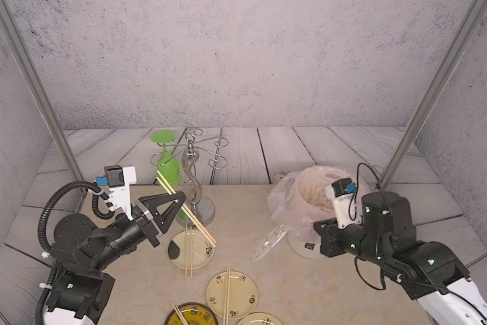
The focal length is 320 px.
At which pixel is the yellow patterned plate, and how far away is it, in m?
(202, 323), 0.886 m
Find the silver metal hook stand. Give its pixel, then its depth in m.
(193, 140), 0.910 m
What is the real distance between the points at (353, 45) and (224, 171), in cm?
57.6
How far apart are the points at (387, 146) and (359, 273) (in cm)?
73.3
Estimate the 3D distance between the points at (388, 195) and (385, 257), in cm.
10.1
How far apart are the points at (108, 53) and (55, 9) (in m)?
0.152
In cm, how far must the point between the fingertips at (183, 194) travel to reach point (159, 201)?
5.2
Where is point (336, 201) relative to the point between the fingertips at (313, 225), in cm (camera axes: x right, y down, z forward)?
1.6, -5.2, -9.6
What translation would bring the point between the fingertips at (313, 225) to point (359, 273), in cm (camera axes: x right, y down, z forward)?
5.4, 8.6, -10.9
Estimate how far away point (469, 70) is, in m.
0.844
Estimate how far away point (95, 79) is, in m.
0.953
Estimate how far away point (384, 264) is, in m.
0.499
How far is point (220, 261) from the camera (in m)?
1.022
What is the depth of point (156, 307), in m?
0.923
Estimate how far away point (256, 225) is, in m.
1.123
